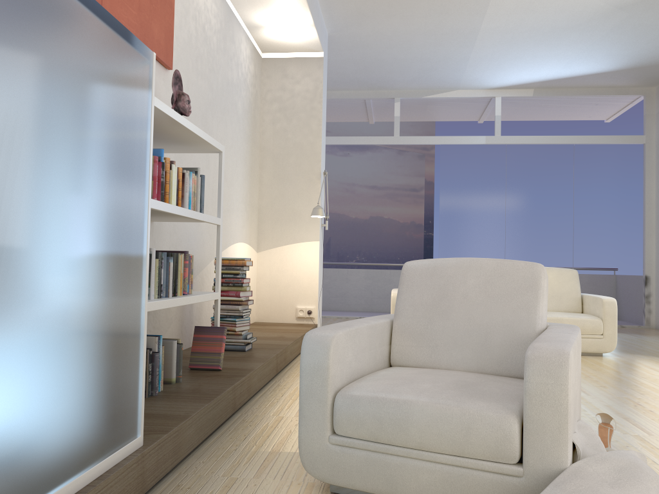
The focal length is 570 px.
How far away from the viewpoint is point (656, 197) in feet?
27.5

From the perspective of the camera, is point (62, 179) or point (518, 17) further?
point (518, 17)

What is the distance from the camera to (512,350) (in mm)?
2280

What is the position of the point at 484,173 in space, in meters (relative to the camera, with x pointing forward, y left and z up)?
(8.77, -2.39, 1.12)

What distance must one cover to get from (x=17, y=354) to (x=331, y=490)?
47.0 inches

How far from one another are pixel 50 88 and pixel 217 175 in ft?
11.7

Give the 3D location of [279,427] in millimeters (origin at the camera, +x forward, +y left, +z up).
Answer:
(2843, 248, -899)

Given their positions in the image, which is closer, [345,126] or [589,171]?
[589,171]

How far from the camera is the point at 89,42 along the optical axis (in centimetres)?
161

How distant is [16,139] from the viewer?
4.30 feet

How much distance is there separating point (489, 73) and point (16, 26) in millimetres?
7641

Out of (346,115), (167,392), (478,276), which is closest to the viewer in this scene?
(478,276)

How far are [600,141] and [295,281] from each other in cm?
533

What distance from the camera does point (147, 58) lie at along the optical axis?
1.98m

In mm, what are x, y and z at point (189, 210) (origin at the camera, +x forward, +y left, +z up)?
(3039, 745, 194)

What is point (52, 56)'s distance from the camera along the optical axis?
56.7 inches

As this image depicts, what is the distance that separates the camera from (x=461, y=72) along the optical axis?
803cm

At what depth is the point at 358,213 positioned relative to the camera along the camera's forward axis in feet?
48.0

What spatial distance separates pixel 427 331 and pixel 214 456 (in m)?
1.04

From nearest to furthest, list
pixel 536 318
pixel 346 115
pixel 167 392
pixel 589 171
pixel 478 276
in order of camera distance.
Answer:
pixel 536 318, pixel 478 276, pixel 167 392, pixel 589 171, pixel 346 115

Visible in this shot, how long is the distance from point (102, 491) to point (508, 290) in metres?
1.66

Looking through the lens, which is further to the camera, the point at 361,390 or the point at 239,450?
the point at 239,450

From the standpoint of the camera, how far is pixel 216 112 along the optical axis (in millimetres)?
4921
